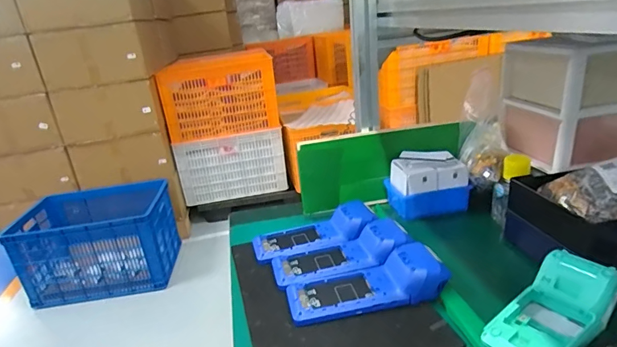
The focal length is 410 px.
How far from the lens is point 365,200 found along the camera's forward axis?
851mm

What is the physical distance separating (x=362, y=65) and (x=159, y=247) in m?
1.612

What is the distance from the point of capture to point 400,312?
55.1 centimetres

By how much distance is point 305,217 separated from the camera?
0.844 meters

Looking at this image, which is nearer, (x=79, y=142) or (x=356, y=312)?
(x=356, y=312)

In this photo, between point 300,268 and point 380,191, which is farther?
point 380,191

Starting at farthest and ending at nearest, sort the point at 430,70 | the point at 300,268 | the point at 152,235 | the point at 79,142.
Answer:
the point at 430,70
the point at 79,142
the point at 152,235
the point at 300,268

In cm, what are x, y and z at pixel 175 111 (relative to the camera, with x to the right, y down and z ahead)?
(-75.0, -34.6, 225.7)

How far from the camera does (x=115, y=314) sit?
2040 millimetres

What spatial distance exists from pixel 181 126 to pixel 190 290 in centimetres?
92.1

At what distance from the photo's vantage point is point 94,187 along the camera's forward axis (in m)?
2.278

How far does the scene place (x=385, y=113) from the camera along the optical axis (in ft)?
8.314

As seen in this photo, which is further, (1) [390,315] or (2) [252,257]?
(2) [252,257]

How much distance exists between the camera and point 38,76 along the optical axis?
2.032 meters

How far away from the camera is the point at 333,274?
0.628 m

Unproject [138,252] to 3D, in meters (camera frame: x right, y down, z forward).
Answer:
(-0.864, 0.401, 2.009)

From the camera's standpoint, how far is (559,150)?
66.8 cm

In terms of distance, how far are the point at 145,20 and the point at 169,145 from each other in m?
0.705

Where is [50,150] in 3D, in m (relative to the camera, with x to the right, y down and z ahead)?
(-1.441, -0.131, 2.197)

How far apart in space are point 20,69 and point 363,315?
2.247 meters

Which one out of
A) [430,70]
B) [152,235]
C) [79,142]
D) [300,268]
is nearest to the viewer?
[300,268]

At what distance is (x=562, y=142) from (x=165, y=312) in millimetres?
1987

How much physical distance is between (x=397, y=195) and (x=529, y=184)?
0.770 feet
